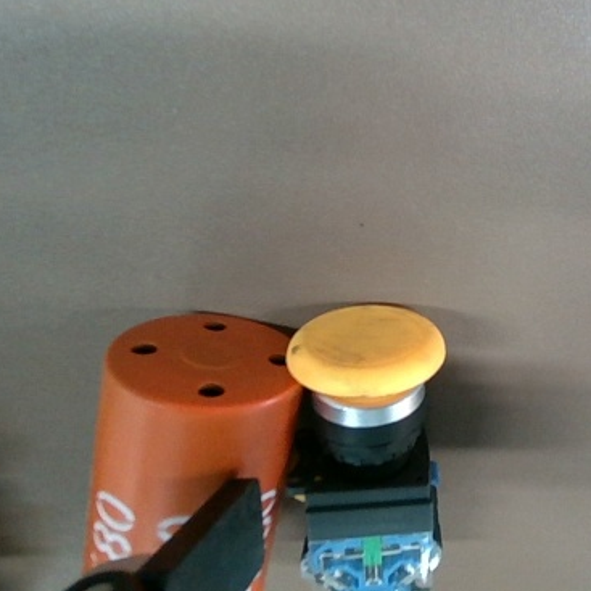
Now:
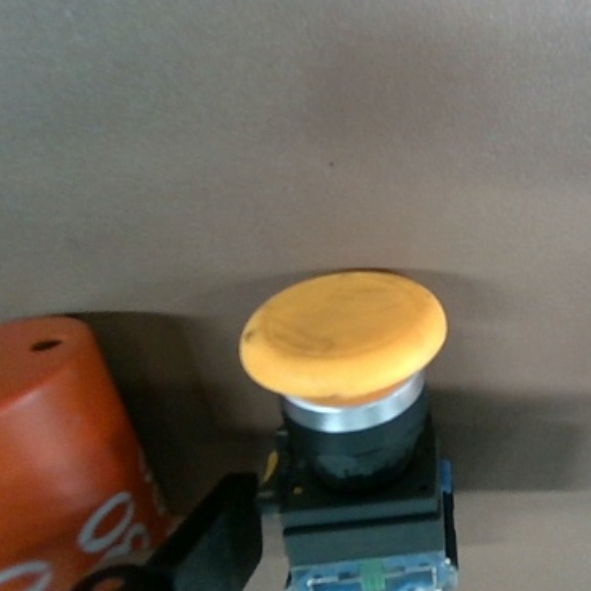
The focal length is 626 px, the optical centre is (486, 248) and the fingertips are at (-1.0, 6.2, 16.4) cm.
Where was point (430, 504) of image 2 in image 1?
[424, 491]
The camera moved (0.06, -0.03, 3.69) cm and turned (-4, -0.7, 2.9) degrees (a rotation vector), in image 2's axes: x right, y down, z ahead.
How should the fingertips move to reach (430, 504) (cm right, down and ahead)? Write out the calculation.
In image 1: (424, 491)
Lens distortion: small
Corrected for the turn = (424, 491) rotated by (4, 0.7, -2.9) degrees = (444, 444)
Parallax in y = 444 − 504 = -60 px
Pixels from centre = 444 − 248 = 196 px
Depth = (focal length × move down − pixels from centre × move ahead) ÷ parallax = (626 × (-0.03) − 196 × 3.69) ÷ (-60) = (-18.78 − 723.24) ÷ (-60) = -742.02 ÷ (-60) = 12.4 cm
Right of the camera = (x − centre x) × depth ÷ focal length = (430 − 486) × 12.4 ÷ 626 = -1.1 cm
Down from the camera = (y − centre y) × depth ÷ focal length = (504 − 248) × 12.4 ÷ 626 = 5.1 cm
Offset = (right, down, depth) − fingertips = (-1.1, 5.1, 12.4) − (-1.0, 6.2, 16.4) = (-0.1, -1.1, -4.0) cm
Between the fingers? maybe
